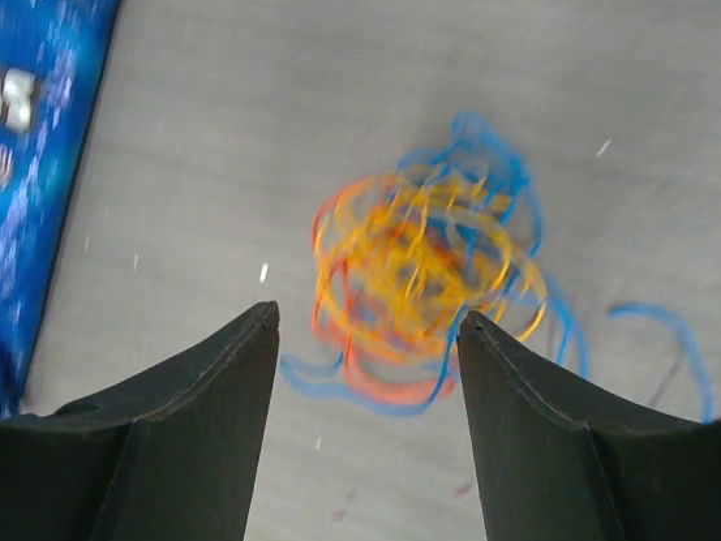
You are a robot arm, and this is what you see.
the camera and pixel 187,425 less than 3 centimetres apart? No
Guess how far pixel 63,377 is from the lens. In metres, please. Somewhere near 0.32 metres.
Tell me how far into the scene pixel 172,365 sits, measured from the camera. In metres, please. Somewhere near 0.10 metres.
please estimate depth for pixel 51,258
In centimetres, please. Roughly 30 centimetres from the viewpoint.
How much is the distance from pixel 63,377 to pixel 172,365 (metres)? About 0.27 metres apart.
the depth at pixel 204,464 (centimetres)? Looks like 9 centimetres.
